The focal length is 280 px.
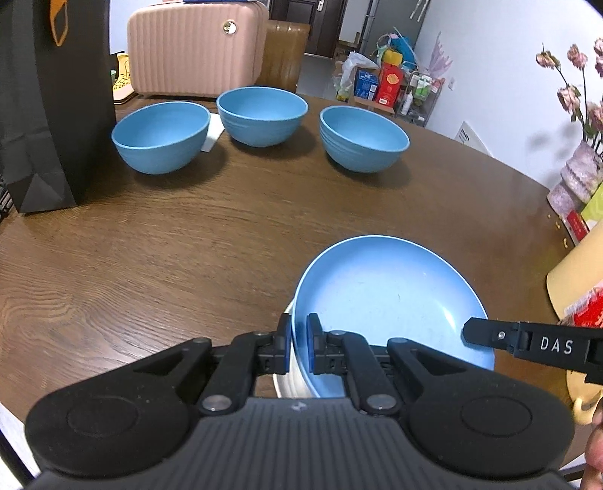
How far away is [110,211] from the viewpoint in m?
0.313

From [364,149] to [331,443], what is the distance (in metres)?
0.378

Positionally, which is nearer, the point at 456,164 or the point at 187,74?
the point at 187,74

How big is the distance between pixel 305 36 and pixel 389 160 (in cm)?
56.4

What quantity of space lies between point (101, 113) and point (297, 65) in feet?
1.861

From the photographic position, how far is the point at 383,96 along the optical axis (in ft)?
5.487

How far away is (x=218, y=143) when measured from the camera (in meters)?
0.439

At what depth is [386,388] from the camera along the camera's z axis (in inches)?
2.55

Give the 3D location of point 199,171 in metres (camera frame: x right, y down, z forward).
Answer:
(-0.149, -0.118, 0.386)

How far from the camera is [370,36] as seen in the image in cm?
218.7

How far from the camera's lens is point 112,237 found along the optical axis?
0.952ft

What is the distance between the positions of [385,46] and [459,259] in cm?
258.0

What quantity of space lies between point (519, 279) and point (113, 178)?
2.214ft

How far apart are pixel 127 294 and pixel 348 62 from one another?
2.323m

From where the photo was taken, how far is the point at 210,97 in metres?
0.532

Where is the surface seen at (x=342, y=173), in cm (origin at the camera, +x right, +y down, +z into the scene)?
(6.8, -12.4, 43.6)

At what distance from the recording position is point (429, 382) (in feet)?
0.208

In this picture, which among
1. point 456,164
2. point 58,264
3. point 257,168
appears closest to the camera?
point 58,264

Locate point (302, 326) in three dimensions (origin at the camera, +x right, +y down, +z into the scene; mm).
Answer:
(1, 42, 152)

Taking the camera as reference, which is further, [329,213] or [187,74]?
[187,74]

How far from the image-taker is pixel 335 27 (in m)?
3.352

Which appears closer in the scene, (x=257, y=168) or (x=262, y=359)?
(x=262, y=359)

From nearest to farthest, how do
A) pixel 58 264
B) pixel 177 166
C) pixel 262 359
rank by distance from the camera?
pixel 262 359 < pixel 58 264 < pixel 177 166
